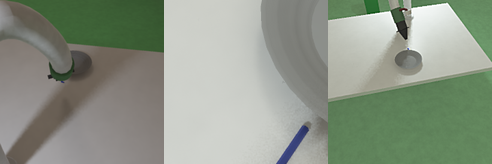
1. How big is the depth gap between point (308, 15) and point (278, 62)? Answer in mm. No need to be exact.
Roughly 32 mm.
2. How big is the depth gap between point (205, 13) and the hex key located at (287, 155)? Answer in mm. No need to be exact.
Roughly 38 mm.
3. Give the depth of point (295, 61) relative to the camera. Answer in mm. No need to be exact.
Point (295, 61) sits about 218 mm away.
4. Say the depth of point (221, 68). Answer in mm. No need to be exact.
I'd say 228 mm.
